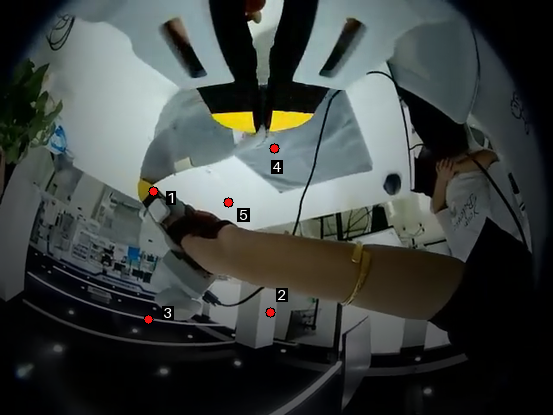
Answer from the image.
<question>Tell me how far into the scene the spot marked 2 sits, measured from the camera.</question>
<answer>about 427.7 cm</answer>
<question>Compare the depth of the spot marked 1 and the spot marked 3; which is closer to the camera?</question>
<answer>the spot marked 1</answer>
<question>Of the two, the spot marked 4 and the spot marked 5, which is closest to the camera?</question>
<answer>the spot marked 4</answer>
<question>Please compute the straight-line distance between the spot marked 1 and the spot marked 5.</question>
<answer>about 55.8 cm</answer>
